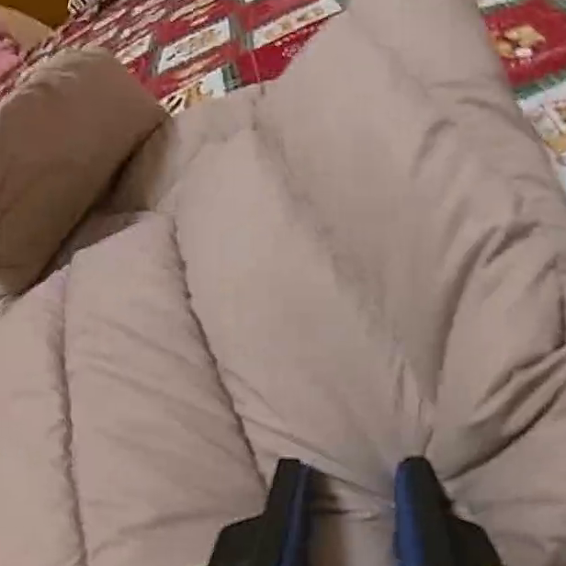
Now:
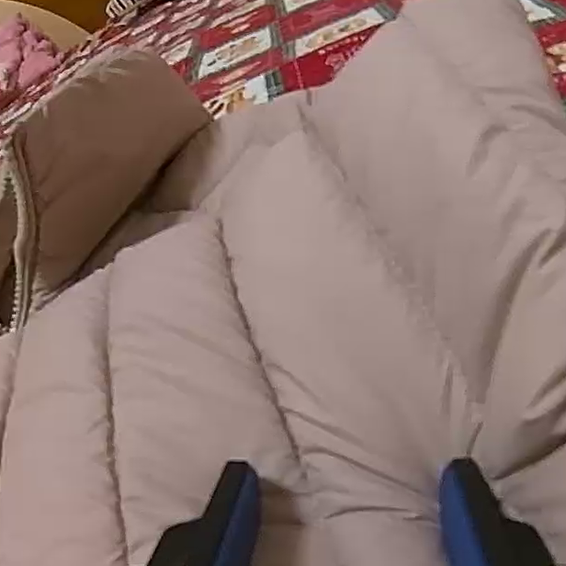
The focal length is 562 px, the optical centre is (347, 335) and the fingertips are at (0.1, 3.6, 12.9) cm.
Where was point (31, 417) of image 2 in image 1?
out of view
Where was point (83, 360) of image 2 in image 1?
[41, 365]
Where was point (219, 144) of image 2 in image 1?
[174, 142]
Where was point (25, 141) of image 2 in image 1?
out of view
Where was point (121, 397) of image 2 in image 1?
[78, 401]
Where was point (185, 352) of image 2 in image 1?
[140, 356]
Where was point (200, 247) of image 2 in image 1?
[155, 249]
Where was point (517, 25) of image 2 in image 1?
[466, 16]
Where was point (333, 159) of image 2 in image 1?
[281, 157]
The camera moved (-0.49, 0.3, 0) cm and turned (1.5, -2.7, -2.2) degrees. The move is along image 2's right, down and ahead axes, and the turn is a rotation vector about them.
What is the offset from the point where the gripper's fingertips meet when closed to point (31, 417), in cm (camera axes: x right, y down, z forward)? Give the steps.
Same point in image 1: out of view, so can't triangulate
Depth by eye ≈ 14.3 cm
Right of the camera ≈ -9.2 cm
Down from the camera ≈ 2.4 cm
Offset = (right, down, depth) − fingertips = (-9.2, 2.4, 14.3) − (0.1, 3.6, 12.9) = (-9.3, -1.2, 1.4) cm
Between the fingers? no
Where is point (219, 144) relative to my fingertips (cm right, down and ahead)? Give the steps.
Same point in image 1: (174, 142)
Lens distortion: too large to triangulate
Depth by eye ≈ 23.7 cm
Right of the camera ≈ -5.8 cm
Down from the camera ≈ -8.6 cm
Offset = (right, down, depth) − fingertips = (-5.8, -8.6, 23.7) − (0.1, 3.6, 12.9) = (-5.9, -12.2, 10.8) cm
Between the fingers? no
